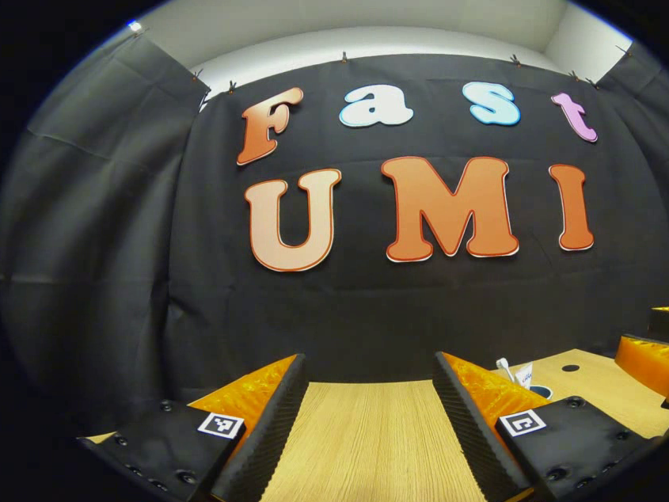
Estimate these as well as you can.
Need depth of point (310, 148) from the camera. Use centimetres.
=> 63.2 cm
depth from camera for point (251, 355)
Use centimetres.
=> 62.0 cm
Estimate how far from the lens point (164, 329) is. Use centimetres.
=> 65.3 cm
Tell me the distance from the camera to point (540, 335). Use centimetres.
=> 42.0 cm
How far is point (396, 189) from where the picture was taken? Use centimetres.
=> 55.2 cm
